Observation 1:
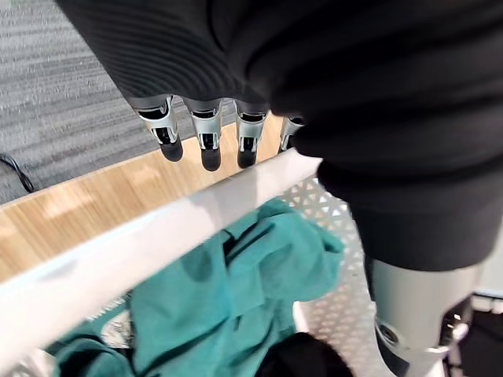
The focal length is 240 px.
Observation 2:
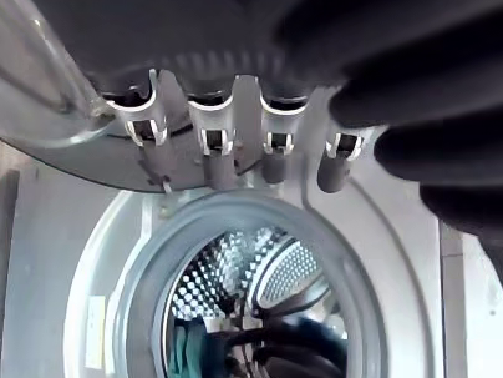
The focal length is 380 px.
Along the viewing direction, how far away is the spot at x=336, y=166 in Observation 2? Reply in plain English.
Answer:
Roughly 17.7 cm.
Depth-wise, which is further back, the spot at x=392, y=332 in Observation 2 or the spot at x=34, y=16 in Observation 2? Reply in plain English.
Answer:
Probably the spot at x=392, y=332 in Observation 2.
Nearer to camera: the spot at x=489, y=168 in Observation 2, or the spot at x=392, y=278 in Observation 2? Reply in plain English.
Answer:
It looks like the spot at x=489, y=168 in Observation 2 is nearer.
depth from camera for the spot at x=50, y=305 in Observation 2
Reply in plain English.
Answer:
Roughly 55.9 cm from the viewpoint.
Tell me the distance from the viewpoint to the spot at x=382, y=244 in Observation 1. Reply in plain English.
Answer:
I'd estimate 6.0 cm.
